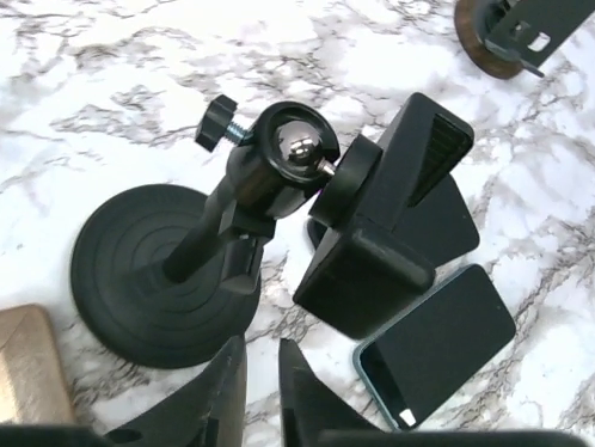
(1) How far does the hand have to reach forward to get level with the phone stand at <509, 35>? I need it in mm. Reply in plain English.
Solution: The forward offset of the phone stand at <509, 35> from the gripper's fingertips along the gripper's axis is 363 millimeters.
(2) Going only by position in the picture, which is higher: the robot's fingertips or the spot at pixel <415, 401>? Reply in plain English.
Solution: The robot's fingertips are higher in the picture.
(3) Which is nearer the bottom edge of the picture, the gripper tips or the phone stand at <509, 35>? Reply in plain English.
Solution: The gripper tips are nearer the bottom of the picture than the phone stand at <509, 35>.
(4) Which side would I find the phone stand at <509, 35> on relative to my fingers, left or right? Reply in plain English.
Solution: Relative to the gripper, the phone stand at <509, 35> is on the right.
